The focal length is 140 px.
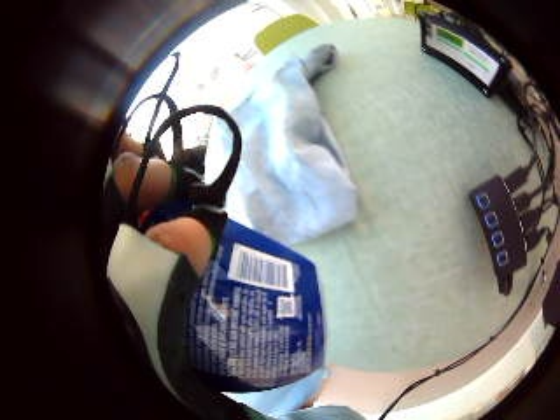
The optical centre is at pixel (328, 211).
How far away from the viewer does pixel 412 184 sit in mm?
123

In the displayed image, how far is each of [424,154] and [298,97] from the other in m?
0.146

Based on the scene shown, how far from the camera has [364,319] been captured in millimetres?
146

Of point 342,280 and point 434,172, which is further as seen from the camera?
point 342,280

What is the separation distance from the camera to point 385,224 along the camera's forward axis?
0.442ft

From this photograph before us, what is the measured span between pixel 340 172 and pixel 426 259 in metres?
0.119

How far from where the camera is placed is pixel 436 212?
0.370 feet

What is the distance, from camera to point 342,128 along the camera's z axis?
0.151m

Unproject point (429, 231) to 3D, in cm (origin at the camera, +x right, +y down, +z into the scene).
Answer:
(9.8, 2.0, 11.6)

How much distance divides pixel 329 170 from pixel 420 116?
12.6cm

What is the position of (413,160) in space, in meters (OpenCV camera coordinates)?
(0.085, -0.052, 0.121)

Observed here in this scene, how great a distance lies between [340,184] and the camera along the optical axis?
0.363ft

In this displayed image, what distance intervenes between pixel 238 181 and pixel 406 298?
232 millimetres

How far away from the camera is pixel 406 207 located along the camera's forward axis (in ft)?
0.412

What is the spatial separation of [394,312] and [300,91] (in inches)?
11.04

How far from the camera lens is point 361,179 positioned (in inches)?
5.66

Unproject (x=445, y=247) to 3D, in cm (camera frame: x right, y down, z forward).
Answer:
(11.6, 3.6, 10.8)

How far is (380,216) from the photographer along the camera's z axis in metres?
0.137

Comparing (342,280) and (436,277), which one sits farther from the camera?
(342,280)

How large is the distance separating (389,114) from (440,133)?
6.1cm
